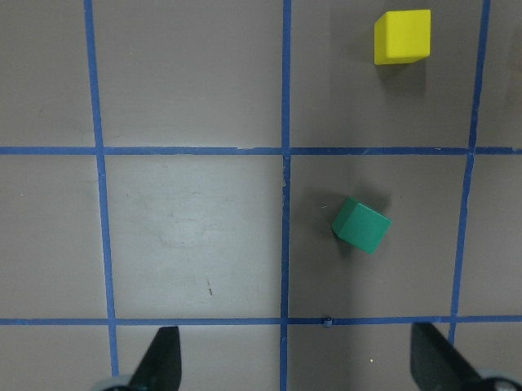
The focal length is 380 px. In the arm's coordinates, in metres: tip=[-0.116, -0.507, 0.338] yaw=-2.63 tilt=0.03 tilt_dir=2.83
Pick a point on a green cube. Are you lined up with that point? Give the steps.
Green cube: pixel (360, 226)
Where the gripper would land: (268, 205)
Offset right in the image ≈ 0.107 m
Offset up in the image ≈ -0.019 m
Image right, in the arm's axes = (cos(yaw), sin(yaw)) = (cos(-2.63), sin(-2.63)) = (-0.872, -0.490)
Image up, in the arm's axes = (-sin(yaw), cos(yaw)) = (0.490, -0.872)
Move = offset right × image right + offset up × image up = 0.107 × (-0.872, -0.490) + (-0.019) × (0.490, -0.872) = (-0.103, -0.036) m
Goal = tip + move = (-0.116, -0.507) + (-0.103, -0.036) = (-0.219, -0.543) m
Length of the move = √((-0.103)² + (-0.036)²) = 0.109 m
Lined up (within 0.02 m)? 0.109 ≥ 0.02, so no
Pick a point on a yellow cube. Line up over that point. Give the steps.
Yellow cube: pixel (403, 32)
Where the gripper would land: (268, 205)
Offset right in the image ≈ 0.150 m
Offset up in the image ≈ 0.200 m
Image right, in the arm's axes = (cos(yaw), sin(yaw)) = (cos(-2.63), sin(-2.63)) = (-0.872, -0.490)
Image up, in the arm's axes = (-sin(yaw), cos(yaw)) = (0.490, -0.872)
Move = offset right × image right + offset up × image up = 0.150 × (-0.872, -0.490) + 0.200 × (0.490, -0.872) = (-0.033, -0.248) m
Goal = tip + move = (-0.116, -0.507) + (-0.033, -0.248) = (-0.149, -0.755) m
Length of the move = √((-0.033)² + (-0.248)²) = 0.250 m
Lined up already (within 0.02 m)? 0.250 ≥ 0.02, so no
